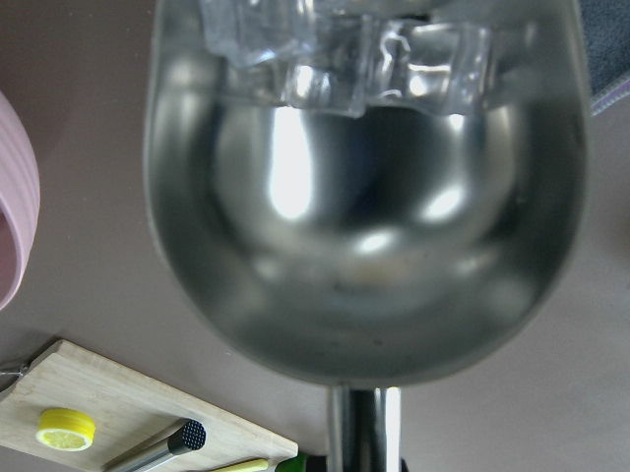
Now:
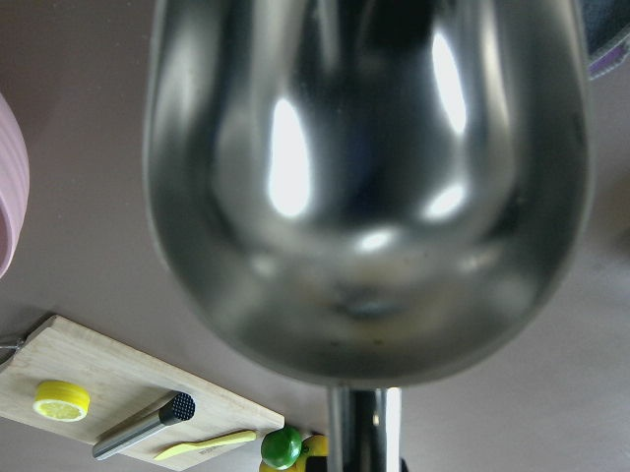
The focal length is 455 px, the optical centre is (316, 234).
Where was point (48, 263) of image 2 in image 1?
[56, 285]
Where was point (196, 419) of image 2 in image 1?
[206, 448]
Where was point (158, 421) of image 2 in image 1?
[167, 450]
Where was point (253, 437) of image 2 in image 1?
[265, 465]
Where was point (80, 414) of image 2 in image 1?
[84, 443]
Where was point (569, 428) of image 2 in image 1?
[594, 453]
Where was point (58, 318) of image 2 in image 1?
[64, 342]
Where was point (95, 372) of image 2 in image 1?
[102, 399]
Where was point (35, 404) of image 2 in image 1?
[38, 433]
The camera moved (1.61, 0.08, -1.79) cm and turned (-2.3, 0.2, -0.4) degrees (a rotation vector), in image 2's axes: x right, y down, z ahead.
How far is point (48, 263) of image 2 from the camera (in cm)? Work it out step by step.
In image 1: (56, 285)
Lens distortion: small
Without the rotation = (56, 285) rotated by (2.3, -0.2, 0.4) degrees = (55, 265)
Parallax in x = 55 − 48 = 7 px, too small to triangulate
Estimated depth ≈ 40.8 cm
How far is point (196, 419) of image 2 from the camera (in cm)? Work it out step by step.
In image 1: (206, 448)
Lens distortion: small
Without the rotation = (206, 448) rotated by (2.3, -0.2, 0.4) degrees = (205, 426)
Parallax in x = 205 − 196 = 9 px, too small to triangulate
Estimated depth ≈ 59.3 cm
